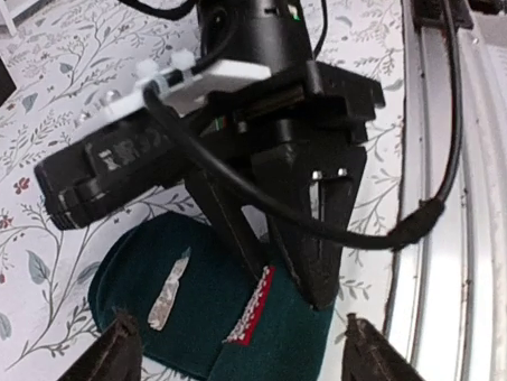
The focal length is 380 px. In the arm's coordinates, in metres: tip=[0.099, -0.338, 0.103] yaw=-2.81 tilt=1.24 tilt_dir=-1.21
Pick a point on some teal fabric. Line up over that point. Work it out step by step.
Teal fabric: at (269, 374)
Spot straight below the gripper: (254, 377)
Gap right in the image ≈ 0.006 m
Gap up in the image ≈ 0.001 m
Image right, in the arm's axes = (cos(yaw), sin(yaw)) = (cos(-2.81), sin(-2.81)) = (-0.946, -0.326)
Image up, in the arm's axes = (-sin(yaw), cos(yaw)) = (0.326, -0.946)
Move = gap right * image right + gap up * image up = 0.006 * (-0.946, -0.326) + 0.001 * (0.326, -0.946) = (-0.005, -0.003) m
Target = tip + move = (0.099, -0.338) + (-0.005, -0.003) = (0.094, -0.341) m
Distance to move = sqrt((-0.005)^2 + (-0.003)^2) = 0.006 m
Lined up already (within 0.02 m)? 0.006 < 0.02, so yes
